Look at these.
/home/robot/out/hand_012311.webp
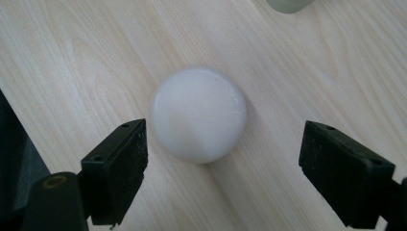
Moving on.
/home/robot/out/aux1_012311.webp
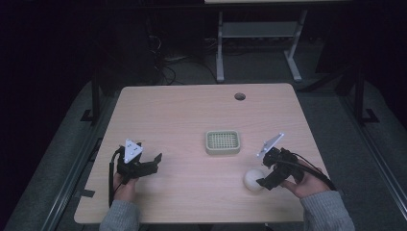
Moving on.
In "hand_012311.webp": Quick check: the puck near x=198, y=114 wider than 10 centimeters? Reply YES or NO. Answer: NO
